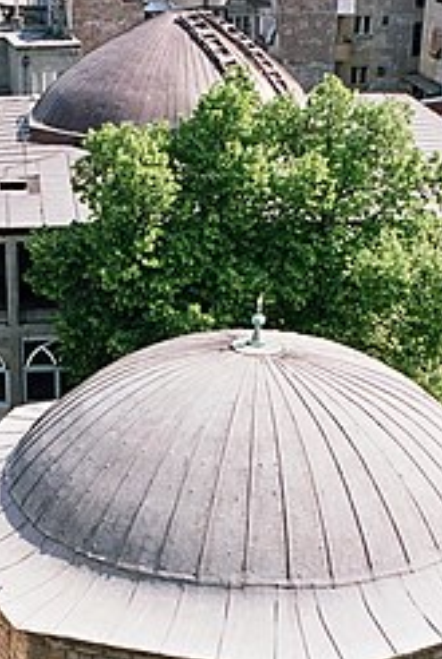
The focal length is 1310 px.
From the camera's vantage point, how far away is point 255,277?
71.1ft

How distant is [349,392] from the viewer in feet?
52.4

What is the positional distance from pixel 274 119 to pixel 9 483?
31.5ft

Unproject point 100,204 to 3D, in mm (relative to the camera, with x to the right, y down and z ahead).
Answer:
(-2018, -2050, 22176)

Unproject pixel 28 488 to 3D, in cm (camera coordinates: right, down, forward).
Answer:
(-235, 193, 1576)

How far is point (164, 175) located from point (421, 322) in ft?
16.1

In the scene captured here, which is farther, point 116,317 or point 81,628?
point 116,317

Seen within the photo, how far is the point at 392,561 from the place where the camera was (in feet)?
47.5

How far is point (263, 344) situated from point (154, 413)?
1912 mm

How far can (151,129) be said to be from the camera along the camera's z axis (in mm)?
23447

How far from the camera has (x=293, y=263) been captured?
71.9 ft

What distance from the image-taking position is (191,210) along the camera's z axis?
22.1m

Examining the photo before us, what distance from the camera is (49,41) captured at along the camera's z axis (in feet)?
164

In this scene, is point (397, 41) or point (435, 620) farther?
point (397, 41)

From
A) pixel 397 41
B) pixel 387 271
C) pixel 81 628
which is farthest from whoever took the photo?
pixel 397 41

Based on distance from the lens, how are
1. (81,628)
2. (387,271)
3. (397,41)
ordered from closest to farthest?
(81,628), (387,271), (397,41)

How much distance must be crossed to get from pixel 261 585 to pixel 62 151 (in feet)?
60.6

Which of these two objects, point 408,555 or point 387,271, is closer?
point 408,555

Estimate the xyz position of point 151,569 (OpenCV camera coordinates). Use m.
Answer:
(-0.76, 2.64, 14.27)

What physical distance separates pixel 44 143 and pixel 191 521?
19.5m

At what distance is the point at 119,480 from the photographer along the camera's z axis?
1490cm

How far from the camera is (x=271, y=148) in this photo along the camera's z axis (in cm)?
2296

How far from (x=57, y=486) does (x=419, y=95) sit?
5199cm
